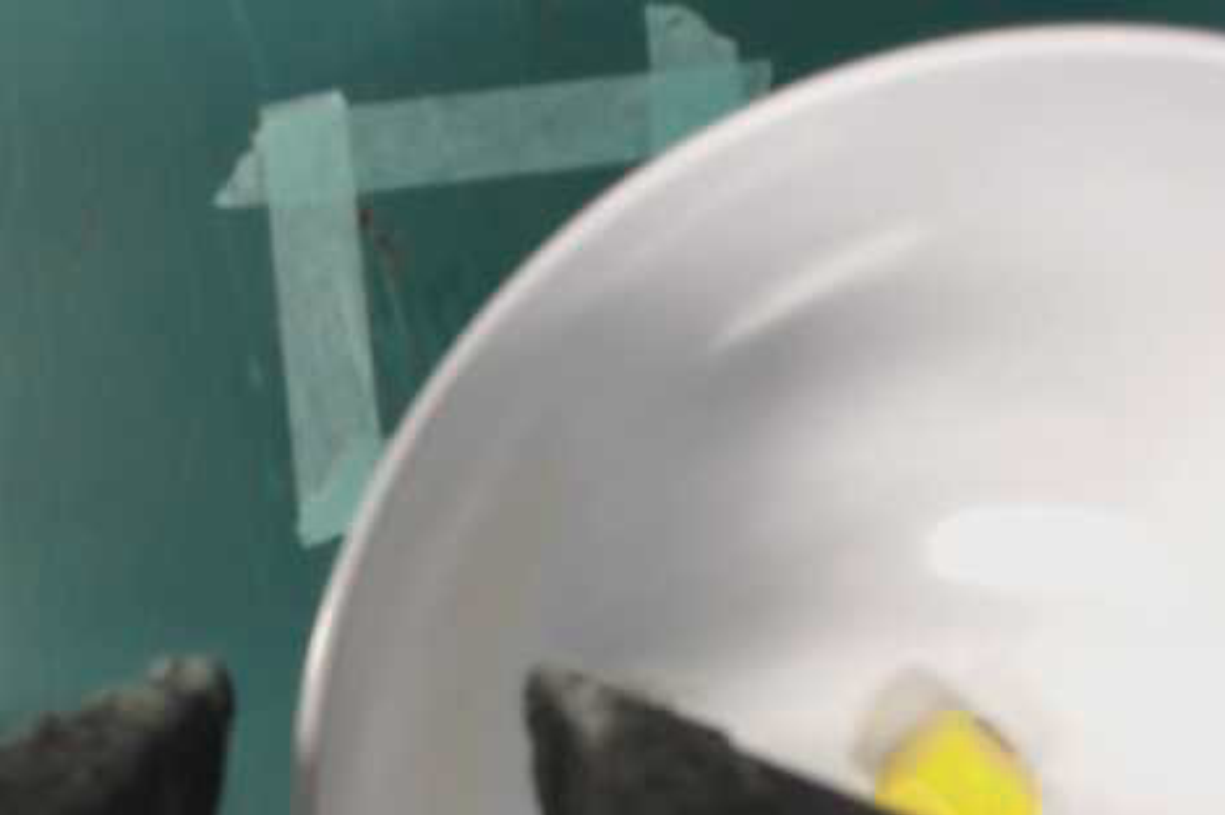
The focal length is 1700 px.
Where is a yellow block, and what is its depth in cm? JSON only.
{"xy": [952, 777], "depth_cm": 20.6}
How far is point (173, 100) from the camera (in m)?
0.223
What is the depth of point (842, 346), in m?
0.195
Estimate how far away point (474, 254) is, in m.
0.222
